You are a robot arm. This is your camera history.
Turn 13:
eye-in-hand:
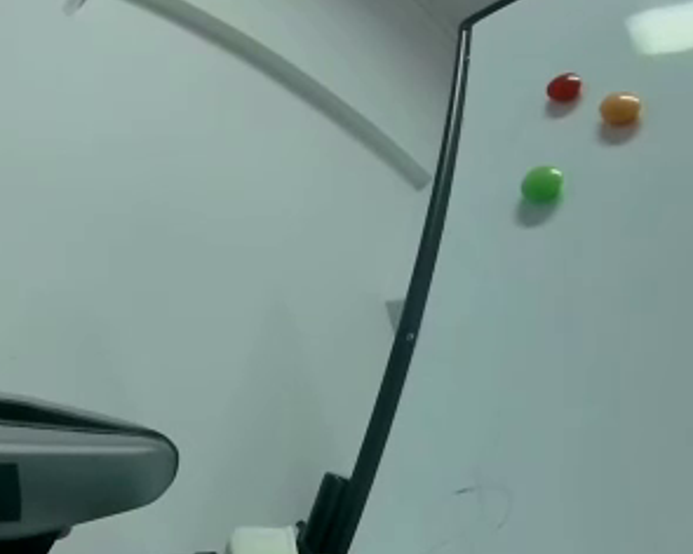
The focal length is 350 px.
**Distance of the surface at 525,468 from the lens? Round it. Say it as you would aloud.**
Sixteen centimetres.

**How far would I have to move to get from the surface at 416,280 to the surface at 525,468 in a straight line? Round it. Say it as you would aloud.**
Sixteen centimetres.

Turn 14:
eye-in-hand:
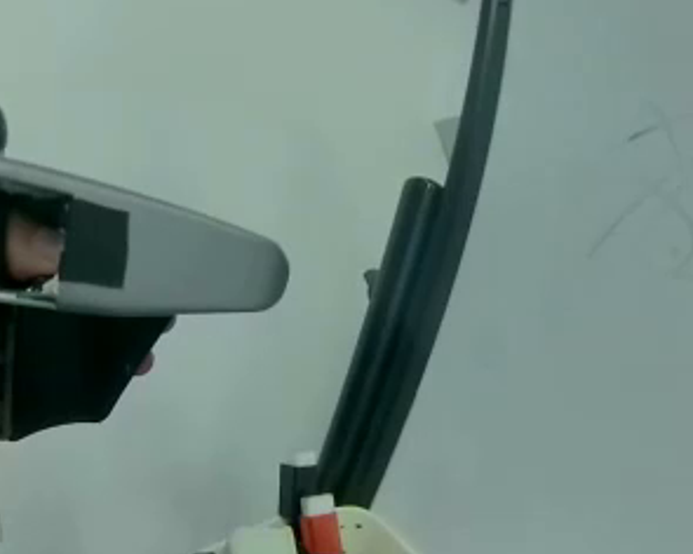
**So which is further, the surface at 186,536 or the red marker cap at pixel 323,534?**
The surface at 186,536.

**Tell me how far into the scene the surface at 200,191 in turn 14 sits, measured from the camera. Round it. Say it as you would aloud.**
Sixty-five centimetres.

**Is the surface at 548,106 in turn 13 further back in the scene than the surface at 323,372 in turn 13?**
No.

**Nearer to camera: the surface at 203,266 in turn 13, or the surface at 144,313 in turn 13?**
The surface at 144,313 in turn 13.

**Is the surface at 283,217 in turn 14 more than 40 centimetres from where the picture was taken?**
Yes.

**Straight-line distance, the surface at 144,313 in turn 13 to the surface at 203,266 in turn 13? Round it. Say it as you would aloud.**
Seventeen centimetres.

